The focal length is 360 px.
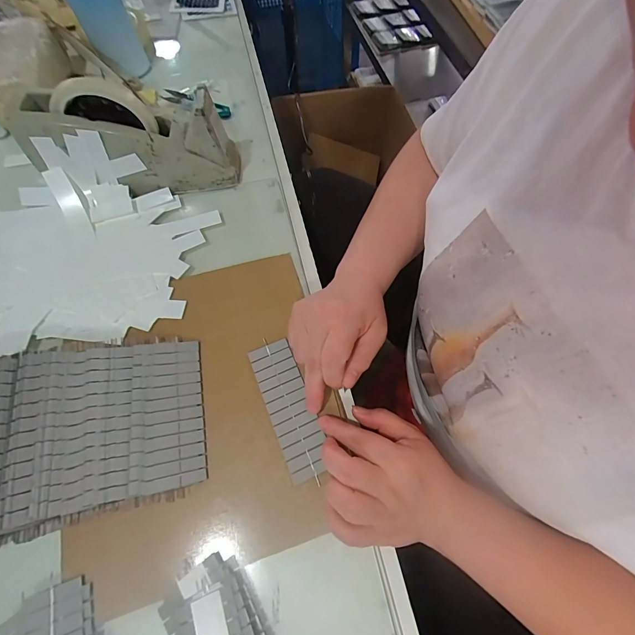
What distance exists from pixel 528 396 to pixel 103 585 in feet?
1.12

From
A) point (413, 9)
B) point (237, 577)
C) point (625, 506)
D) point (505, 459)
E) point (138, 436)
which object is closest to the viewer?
point (625, 506)

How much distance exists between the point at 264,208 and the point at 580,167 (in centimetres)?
33.4

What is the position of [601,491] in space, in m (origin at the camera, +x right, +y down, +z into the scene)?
(0.168, 0.103, 0.203)

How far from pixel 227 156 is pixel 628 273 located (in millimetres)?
414

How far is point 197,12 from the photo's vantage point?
630 millimetres

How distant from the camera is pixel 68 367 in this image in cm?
32.2

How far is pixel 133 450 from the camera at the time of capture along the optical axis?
30.8cm

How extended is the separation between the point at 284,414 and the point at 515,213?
0.822ft

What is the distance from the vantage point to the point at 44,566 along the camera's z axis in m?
0.29

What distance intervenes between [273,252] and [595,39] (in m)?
0.32

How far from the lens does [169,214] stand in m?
0.43

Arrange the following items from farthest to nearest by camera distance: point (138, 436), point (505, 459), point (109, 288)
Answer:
1. point (109, 288)
2. point (138, 436)
3. point (505, 459)

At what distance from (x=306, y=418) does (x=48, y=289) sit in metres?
0.30

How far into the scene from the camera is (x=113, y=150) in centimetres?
40.1

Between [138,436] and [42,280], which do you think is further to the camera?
[42,280]

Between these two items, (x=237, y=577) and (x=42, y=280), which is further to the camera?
(x=42, y=280)

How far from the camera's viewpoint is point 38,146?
15.37 inches

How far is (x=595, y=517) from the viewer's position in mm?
214

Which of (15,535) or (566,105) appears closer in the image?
(566,105)

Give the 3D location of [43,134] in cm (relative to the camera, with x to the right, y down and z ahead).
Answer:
(-28.2, -19.1, 38.3)

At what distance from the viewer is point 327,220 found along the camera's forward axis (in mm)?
543

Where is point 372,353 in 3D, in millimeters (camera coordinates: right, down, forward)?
(51, 32, 318)
